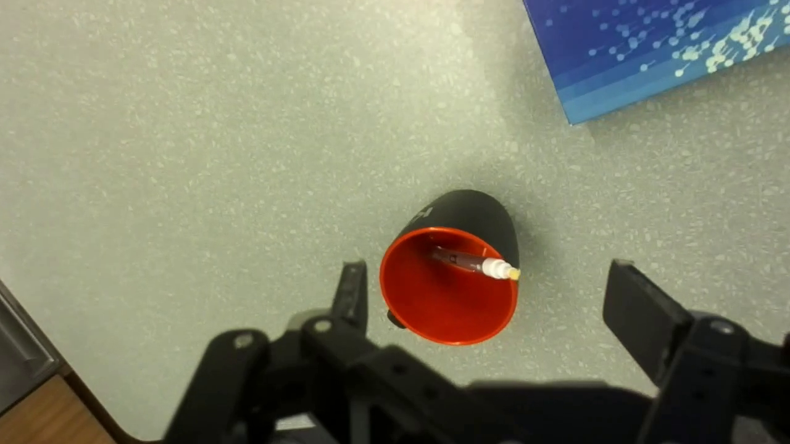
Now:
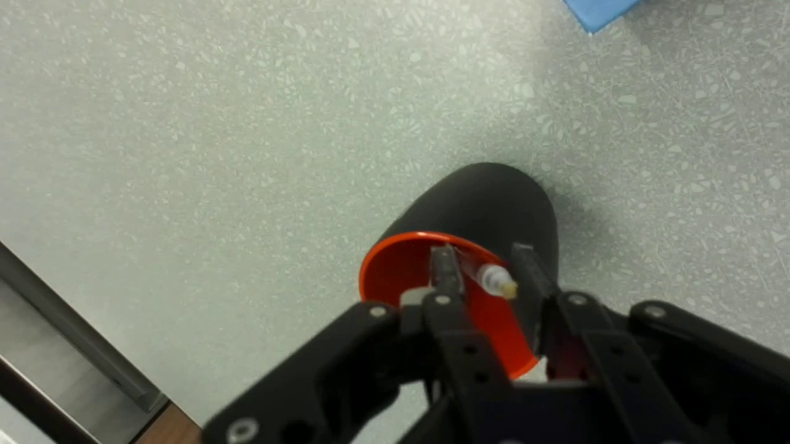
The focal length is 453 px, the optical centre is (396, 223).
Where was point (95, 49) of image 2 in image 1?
[144, 18]
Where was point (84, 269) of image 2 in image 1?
[19, 215]
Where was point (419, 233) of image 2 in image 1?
[446, 229]
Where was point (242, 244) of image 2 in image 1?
[230, 217]
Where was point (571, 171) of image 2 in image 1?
[529, 207]
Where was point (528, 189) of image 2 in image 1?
[501, 213]
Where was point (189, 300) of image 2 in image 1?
[144, 262]
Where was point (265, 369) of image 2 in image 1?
[206, 338]
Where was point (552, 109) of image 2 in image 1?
[527, 163]
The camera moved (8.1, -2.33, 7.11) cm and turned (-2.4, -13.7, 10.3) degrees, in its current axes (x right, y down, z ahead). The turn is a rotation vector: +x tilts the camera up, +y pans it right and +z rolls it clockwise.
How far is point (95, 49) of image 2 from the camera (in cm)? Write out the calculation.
Match in image 1: (144, 18)
Lens distortion: small
Corrected for the turn = (144, 18) rotated by (2.4, 13.7, -10.3) degrees = (238, 53)
Disparity in x = 238 - 95 = 143 px
Pixels from centre = 238 - 396 = -158 px
Depth = (focal length * move right - pixels from centre * move ahead) / disparity = (453 * 8.1 - (-158) * 7.11) / 143 = (3669.3 - (-1123.38)) / 143 = 4792.68 / 143 = 33.5 cm
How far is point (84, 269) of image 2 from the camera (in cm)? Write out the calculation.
Match in image 1: (19, 215)
Lens distortion: small
Corrected for the turn = (19, 215) rotated by (2.4, 13.7, -10.3) degrees = (176, 248)
Disparity in x = 176 - 84 = 92 px
Pixels from centre = 176 - 396 = -220 px
Depth = (focal length * move right - pixels from centre * move ahead) / disparity = (453 * 8.1 - (-220) * 7.11) / 92 = (3669.3 - (-1564.2)) / 92 = 5233.5 / 92 = 56.9 cm
